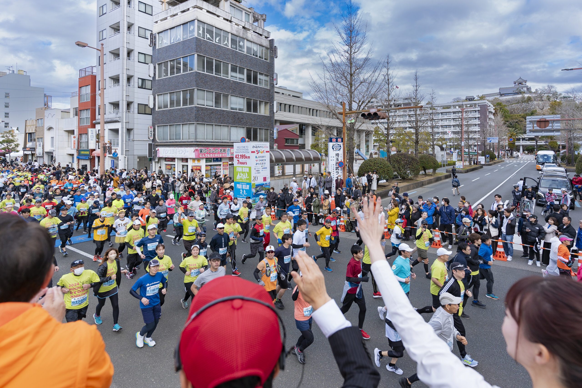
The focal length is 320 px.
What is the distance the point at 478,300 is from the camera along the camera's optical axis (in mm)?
8273

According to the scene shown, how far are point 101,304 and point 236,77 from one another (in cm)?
3228

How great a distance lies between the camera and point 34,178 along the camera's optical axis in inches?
1051

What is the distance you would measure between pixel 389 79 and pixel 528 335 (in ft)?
118

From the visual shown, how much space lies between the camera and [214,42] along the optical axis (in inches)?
1299

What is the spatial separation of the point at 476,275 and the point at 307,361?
16.1 feet

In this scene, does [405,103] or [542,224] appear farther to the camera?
[405,103]

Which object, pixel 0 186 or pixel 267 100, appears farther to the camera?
pixel 267 100

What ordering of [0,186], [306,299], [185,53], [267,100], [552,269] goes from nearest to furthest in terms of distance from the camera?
[306,299], [552,269], [0,186], [185,53], [267,100]

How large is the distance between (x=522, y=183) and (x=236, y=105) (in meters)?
27.3

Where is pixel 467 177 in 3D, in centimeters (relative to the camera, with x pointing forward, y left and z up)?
(4059, -2232, 206)

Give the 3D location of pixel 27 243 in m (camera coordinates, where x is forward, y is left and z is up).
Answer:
(1.31, 1.07, -0.20)

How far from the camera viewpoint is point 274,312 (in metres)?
1.19

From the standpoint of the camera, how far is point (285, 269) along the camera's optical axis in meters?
8.35

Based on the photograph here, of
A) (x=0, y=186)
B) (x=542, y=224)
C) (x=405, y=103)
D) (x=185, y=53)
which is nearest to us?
(x=542, y=224)

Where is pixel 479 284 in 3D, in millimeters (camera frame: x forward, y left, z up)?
(8688, -5095, -2454)

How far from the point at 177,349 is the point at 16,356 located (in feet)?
1.80

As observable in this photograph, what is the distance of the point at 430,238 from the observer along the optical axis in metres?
10.4

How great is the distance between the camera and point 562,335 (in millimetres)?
1085

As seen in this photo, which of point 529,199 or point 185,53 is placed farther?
point 185,53

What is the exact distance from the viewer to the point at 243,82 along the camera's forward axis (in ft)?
118

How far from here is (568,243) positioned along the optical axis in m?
9.16

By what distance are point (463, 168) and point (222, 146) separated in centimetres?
3809
